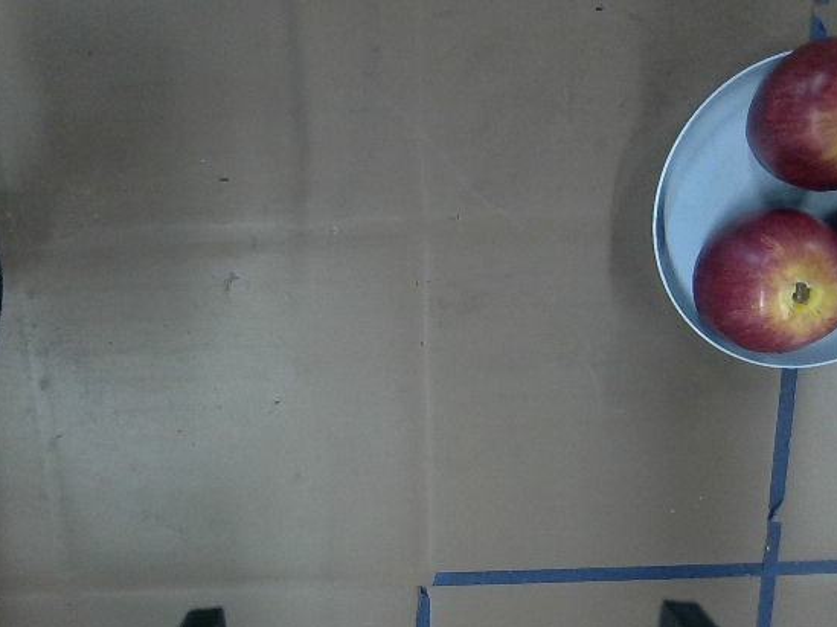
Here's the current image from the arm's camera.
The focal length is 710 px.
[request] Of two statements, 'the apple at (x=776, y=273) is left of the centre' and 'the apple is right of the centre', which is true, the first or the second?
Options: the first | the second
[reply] the second
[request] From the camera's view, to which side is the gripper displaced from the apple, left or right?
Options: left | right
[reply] left
